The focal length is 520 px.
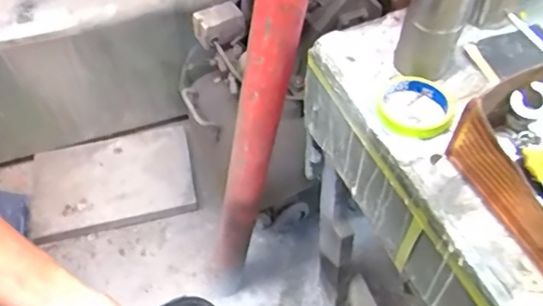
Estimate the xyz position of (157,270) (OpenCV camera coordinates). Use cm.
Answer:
(-28.8, 29.7, 132.6)

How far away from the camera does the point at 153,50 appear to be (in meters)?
1.389

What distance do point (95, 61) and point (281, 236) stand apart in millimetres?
640

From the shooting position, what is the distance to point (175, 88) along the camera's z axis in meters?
1.431

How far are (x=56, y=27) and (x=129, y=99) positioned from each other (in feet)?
1.100

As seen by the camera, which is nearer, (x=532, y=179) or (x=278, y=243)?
(x=532, y=179)

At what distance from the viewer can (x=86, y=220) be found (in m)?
1.372

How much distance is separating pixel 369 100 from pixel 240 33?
1.590 feet

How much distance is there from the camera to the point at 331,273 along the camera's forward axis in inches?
45.37

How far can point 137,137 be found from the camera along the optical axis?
4.994 feet

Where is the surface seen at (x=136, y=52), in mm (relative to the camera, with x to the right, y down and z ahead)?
(-365, -272, 1413)

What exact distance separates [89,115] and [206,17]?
2.052 feet

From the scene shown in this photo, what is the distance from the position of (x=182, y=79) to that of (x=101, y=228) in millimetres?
445

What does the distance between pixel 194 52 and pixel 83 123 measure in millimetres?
400

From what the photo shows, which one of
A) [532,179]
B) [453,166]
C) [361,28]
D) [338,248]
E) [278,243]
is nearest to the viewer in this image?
[532,179]

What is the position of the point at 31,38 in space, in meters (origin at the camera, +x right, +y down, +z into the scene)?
(-0.557, -0.266, 1.214)

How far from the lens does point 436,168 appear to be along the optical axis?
1.893ft

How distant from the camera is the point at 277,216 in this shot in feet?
4.483

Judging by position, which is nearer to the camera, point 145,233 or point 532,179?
point 532,179

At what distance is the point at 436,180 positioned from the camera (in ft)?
1.876

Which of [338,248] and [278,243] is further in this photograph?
[278,243]

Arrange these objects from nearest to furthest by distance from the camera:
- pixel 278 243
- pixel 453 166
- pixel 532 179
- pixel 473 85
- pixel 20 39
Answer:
pixel 532 179 < pixel 453 166 < pixel 473 85 < pixel 20 39 < pixel 278 243

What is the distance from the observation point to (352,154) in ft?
2.260
